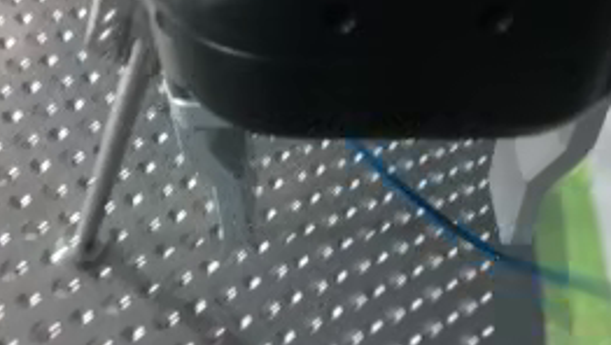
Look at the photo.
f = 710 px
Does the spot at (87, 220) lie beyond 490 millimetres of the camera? Nope
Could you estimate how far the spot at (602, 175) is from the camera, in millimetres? About 463 millimetres.
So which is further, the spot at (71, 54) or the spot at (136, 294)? The more distant is the spot at (71, 54).
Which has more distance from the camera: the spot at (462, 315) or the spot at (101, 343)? The spot at (462, 315) is the more distant one.
